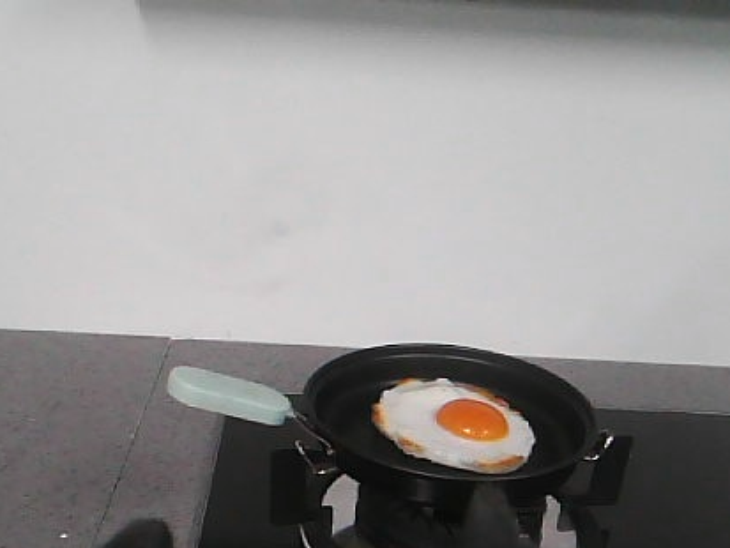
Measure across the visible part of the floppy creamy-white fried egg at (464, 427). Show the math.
Real size ≈ 9.4 cm
Edge pixels: (376, 403), (533, 446)
Size in pixels = √((533 - 376)² + (446 - 403)²) = 163 px
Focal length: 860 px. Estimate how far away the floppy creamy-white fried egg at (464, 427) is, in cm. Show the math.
Distance = focal length × real size / size in pixels = 860 × 9.4 / 163 = 49.6 cm
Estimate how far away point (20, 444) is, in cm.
59.0
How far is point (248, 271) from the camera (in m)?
0.732
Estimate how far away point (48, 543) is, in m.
0.498
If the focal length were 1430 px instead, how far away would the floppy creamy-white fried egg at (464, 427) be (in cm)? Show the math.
Distance = focal length × real size / size in pixels = 1430 × 9.4 / 163 = 82.5 cm
